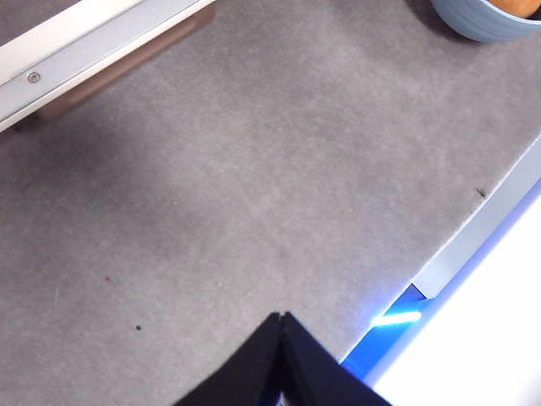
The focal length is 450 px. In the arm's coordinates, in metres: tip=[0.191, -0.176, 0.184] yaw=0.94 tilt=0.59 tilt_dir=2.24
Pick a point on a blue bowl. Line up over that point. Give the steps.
Blue bowl: at (482, 22)
Where the gripper would land: (235, 337)
Gap right in the picture: about 0.168 m
Gap up in the picture: about 0.219 m
Picture right, in the arm's axes = (cos(yaw), sin(yaw)) = (cos(0.94), sin(0.94)) = (0.590, 0.808)
Picture up, in the arm's axes = (-sin(yaw), cos(yaw)) = (-0.808, 0.590)
Move = gap right * picture right + gap up * picture up = 0.168 * (0.590, 0.808) + 0.219 * (-0.808, 0.590) = (-0.078, 0.265) m
Goal = tip + move = (0.191, -0.176) + (-0.078, 0.265) = (0.113, 0.089) m
Length of the move = sqrt((-0.078)^2 + 0.265^2) = 0.276 m
Lined up already (within 0.02 m)? 0.276 >= 0.02, so no
